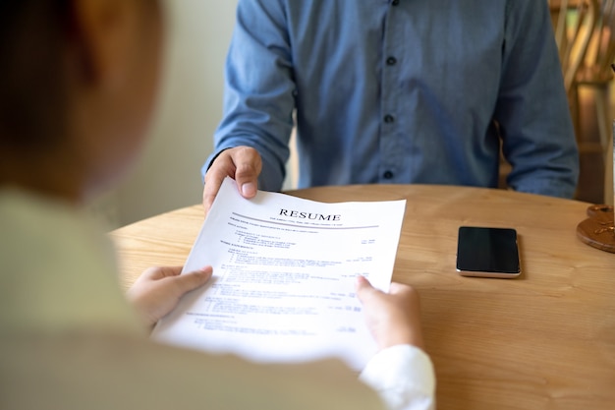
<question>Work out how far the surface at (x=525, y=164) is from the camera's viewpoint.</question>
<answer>150.1 cm</answer>
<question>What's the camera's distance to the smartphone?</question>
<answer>114.5 cm</answer>
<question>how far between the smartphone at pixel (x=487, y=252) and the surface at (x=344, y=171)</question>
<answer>42.3 cm</answer>
